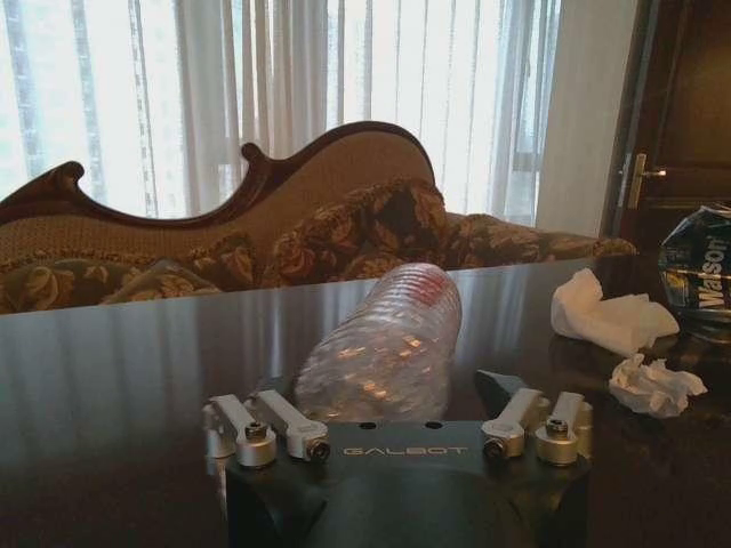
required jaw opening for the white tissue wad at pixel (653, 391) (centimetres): 2.6
